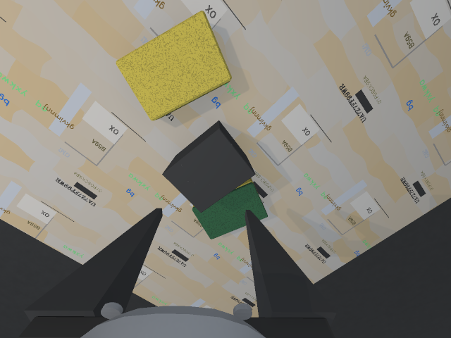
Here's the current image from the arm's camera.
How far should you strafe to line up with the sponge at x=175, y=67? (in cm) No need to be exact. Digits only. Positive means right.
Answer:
-4
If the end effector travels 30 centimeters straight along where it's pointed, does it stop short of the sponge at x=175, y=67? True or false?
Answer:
False
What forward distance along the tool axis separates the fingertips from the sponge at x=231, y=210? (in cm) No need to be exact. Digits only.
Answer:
12
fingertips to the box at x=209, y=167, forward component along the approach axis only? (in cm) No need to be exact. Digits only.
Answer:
7
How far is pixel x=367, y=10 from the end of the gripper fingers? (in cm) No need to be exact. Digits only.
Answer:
28
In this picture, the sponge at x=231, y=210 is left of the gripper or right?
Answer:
right
